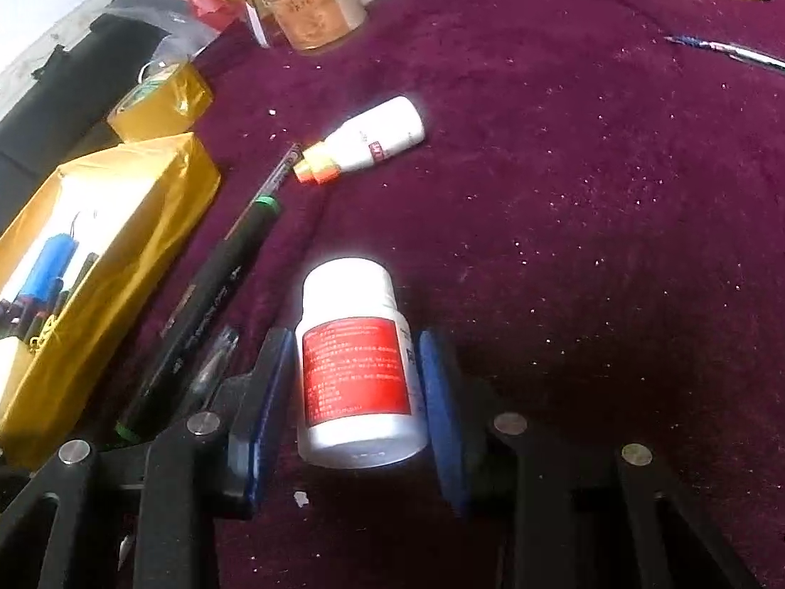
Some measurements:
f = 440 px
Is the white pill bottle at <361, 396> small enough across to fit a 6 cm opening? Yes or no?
yes
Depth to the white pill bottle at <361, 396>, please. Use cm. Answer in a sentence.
It's 9.8 cm away.
